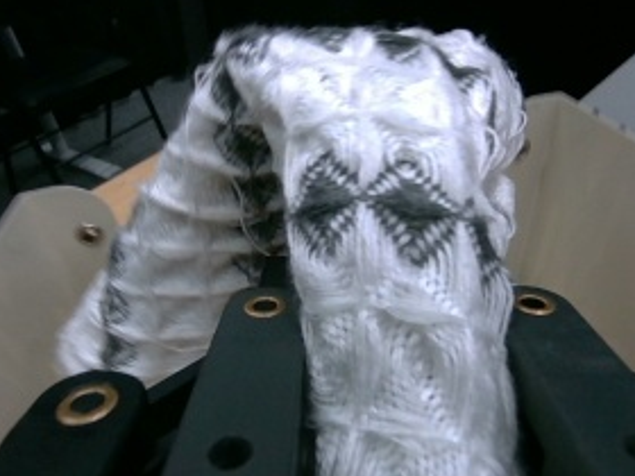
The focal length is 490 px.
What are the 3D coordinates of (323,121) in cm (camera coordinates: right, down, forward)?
(0.1, -1.7, 7.4)

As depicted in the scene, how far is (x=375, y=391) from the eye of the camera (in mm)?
62

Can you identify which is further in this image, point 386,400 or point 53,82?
point 53,82

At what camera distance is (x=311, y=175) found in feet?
0.237

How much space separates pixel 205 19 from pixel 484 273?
1448 millimetres

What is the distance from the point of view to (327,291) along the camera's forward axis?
0.224ft

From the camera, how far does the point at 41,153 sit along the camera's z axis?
1639 mm

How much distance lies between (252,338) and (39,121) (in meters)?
2.015

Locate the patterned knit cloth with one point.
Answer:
(388, 252)

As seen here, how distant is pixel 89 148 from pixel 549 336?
6.813 feet

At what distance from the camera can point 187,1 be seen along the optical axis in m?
1.335

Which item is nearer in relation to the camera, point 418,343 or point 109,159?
point 418,343

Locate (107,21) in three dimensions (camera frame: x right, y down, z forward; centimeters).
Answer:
(-67.7, -70.1, 160.7)

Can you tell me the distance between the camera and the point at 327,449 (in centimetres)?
6.2

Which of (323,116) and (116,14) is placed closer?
(323,116)

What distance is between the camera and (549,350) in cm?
6.8

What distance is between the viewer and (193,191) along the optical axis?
0.335ft

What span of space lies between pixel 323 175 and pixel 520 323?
38 mm
